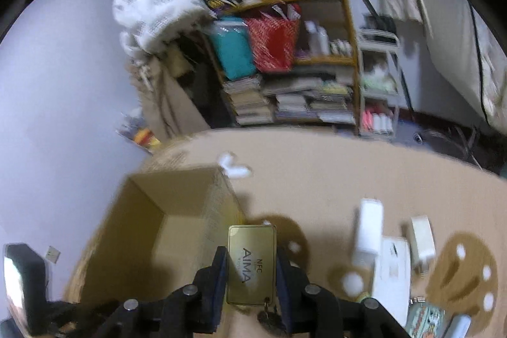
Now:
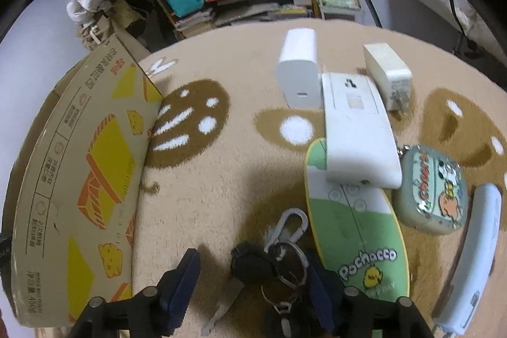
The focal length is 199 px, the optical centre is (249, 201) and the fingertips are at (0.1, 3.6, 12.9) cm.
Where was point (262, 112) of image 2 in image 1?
[332, 267]
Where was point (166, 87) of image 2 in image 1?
[246, 206]
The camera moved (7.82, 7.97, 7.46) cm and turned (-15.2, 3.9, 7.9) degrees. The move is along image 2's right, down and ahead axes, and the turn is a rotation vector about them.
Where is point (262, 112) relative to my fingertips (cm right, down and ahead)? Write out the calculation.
In image 1: (332, 267)
Lens distortion: too large to triangulate
Depth ≈ 15.1 cm
Right of the camera ≈ 1.1 cm
Down from the camera ≈ -7.3 cm
Offset = (right, down, depth) - fingertips = (1.1, -7.3, 15.1) - (0.1, 3.6, 12.9) = (1.0, -10.9, 2.2) cm
If I closed now, would that point be between the fingertips? no
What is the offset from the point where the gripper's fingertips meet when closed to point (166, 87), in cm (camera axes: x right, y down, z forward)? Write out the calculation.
In image 1: (246, 206)
Lens distortion: too large to triangulate
Depth ≈ 20.8 cm
Right of the camera ≈ -10.7 cm
Down from the camera ≈ -14.7 cm
Offset = (right, down, depth) - fingertips = (-10.7, -14.7, 20.8) - (0.1, 3.6, 12.9) = (-10.8, -18.3, 7.9) cm
If I closed now, would that point be between the fingertips? no
